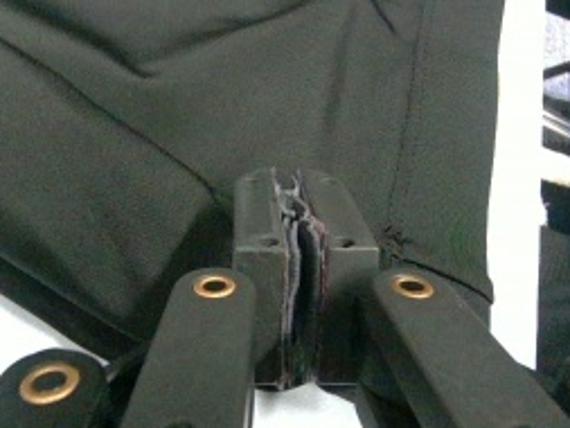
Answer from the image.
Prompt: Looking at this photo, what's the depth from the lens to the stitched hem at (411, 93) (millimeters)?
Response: 169 mm

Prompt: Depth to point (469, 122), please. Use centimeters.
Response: 17.2 cm

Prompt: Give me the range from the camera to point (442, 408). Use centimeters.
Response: 5.5 cm

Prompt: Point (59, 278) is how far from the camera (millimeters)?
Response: 94 mm

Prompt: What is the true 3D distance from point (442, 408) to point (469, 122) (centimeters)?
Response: 13.6 cm

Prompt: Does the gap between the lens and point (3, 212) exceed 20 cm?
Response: no

